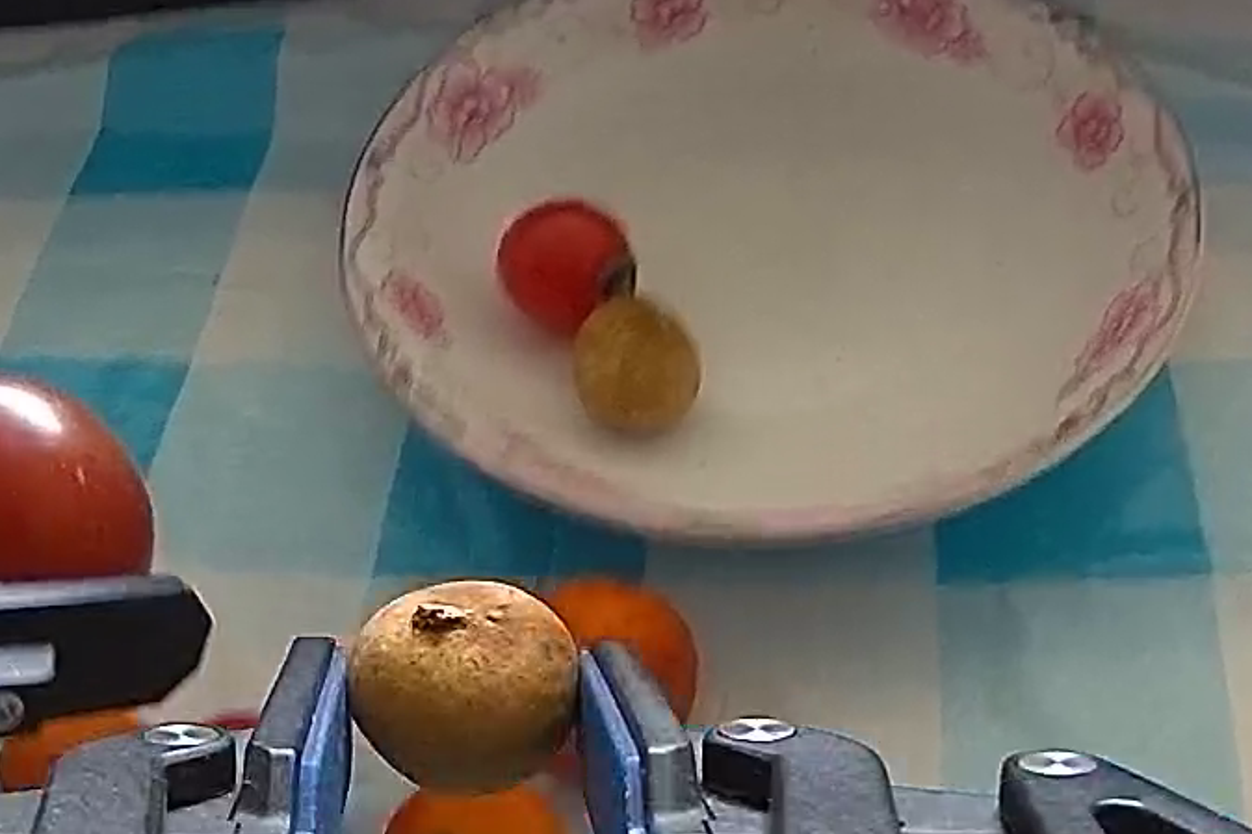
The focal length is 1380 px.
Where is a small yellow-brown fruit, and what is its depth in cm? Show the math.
Location: (459, 669)
Opposite edges: (462, 582), (462, 792)
Apparent size = 792 − 582 = 210 px
True size ≈ 2.1 cm
Depth = focal length × true size / apparent size = 1380 × 2.1 / 210 = 13.8 cm
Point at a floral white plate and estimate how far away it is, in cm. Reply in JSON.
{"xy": [912, 216], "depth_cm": 30.2}
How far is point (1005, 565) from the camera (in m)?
0.246
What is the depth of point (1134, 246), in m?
0.263
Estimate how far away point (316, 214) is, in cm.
35.0
